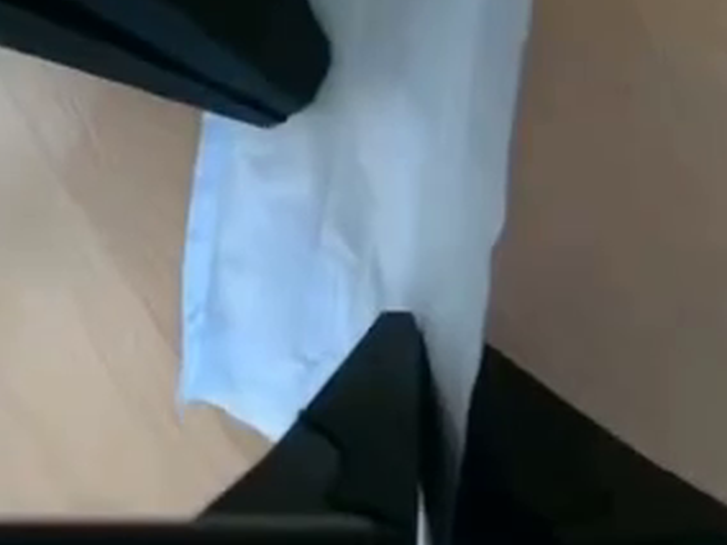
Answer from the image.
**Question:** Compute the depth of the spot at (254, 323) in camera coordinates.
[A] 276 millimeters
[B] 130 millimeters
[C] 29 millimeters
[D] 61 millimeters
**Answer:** B

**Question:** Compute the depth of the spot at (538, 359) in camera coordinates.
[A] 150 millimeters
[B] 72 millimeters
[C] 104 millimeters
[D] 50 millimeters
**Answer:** C

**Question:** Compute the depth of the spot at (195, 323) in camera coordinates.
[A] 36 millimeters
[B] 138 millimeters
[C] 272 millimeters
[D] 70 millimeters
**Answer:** B

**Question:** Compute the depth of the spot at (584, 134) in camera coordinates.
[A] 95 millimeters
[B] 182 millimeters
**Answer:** A

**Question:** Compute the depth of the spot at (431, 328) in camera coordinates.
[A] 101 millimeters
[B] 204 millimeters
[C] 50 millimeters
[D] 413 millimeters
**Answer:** A

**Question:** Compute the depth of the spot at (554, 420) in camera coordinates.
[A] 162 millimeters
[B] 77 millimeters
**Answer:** B

